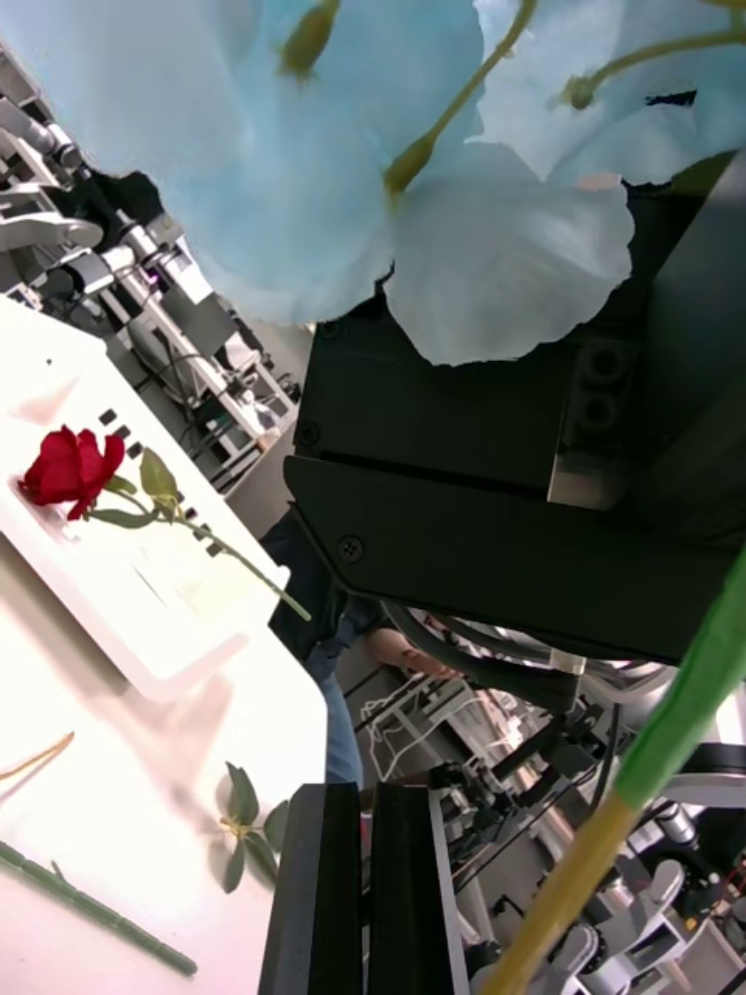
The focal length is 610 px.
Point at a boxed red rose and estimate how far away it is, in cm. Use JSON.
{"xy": [70, 465], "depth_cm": 54.9}
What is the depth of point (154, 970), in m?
0.34
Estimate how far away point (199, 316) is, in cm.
285.7
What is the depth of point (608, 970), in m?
1.80
